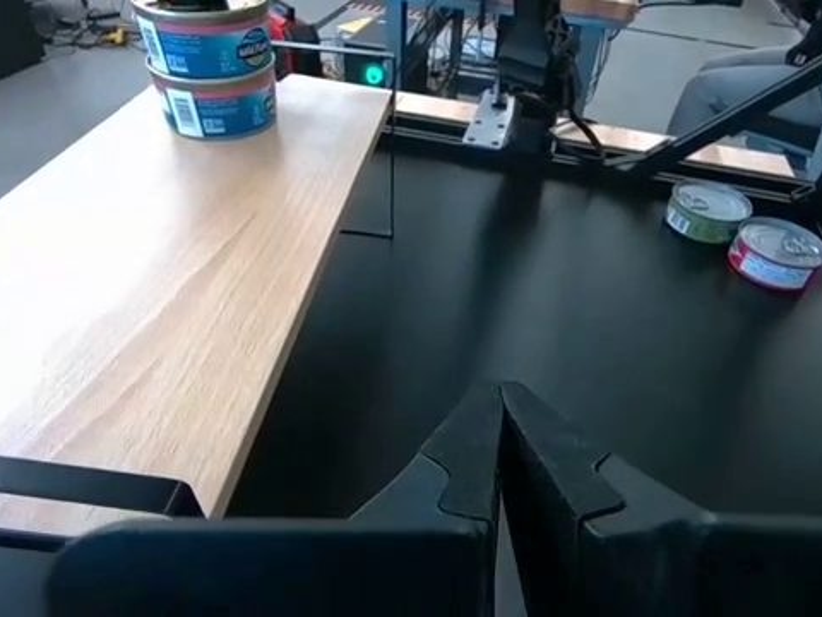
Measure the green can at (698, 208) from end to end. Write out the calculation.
Physical span ~ 7.7 cm
Edge pixels: (668, 199), (738, 222)
Span in pixels = sqrt((738 - 668)**2 + (222 - 199)**2) = 74 px
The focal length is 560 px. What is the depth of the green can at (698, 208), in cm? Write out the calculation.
Depth = focal length * physical span / span in pixels = 560 * 7.7 / 74 = 58.3 cm
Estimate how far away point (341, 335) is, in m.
0.47
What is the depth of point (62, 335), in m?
0.25
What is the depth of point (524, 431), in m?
0.08
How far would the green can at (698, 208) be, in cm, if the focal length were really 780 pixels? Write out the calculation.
Depth = focal length * physical span / span in pixels = 780 * 7.7 / 74 = 81.2 cm
